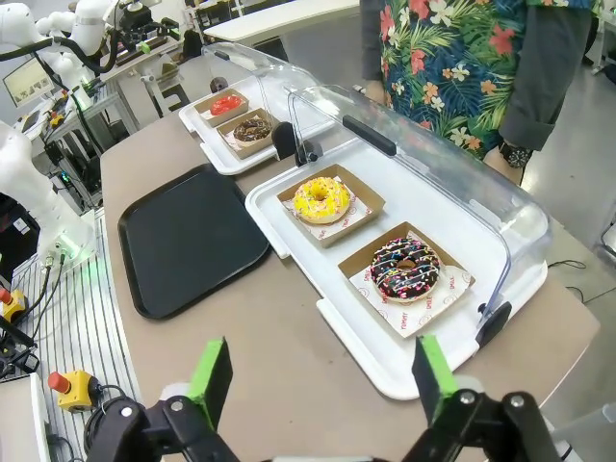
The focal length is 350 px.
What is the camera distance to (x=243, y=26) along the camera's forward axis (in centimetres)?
134.3

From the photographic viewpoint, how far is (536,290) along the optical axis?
15.46 inches

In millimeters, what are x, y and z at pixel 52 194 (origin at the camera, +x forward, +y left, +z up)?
(771, 706, 119)

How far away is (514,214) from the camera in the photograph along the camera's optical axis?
0.306 m

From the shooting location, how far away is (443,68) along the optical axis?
536 mm

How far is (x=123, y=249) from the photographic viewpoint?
621 mm

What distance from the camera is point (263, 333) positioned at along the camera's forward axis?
0.461 meters

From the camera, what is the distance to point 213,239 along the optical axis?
0.600m

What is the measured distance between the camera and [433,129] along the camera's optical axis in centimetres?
63.8

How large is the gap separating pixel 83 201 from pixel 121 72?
98.9 centimetres

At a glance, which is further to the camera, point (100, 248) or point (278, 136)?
point (100, 248)

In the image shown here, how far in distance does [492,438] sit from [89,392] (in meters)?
0.739

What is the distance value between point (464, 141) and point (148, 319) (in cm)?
64.1

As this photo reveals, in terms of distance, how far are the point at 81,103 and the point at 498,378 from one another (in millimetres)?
2410

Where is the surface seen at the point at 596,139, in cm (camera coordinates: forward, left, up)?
(171.3, -196.3, 67.6)

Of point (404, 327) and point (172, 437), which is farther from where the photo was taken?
point (404, 327)

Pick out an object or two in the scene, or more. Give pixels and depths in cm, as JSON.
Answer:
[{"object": "tray", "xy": [193, 241], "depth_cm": 60.6}]

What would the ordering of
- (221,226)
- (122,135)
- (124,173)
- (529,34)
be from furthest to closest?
(122,135) > (124,173) > (221,226) > (529,34)
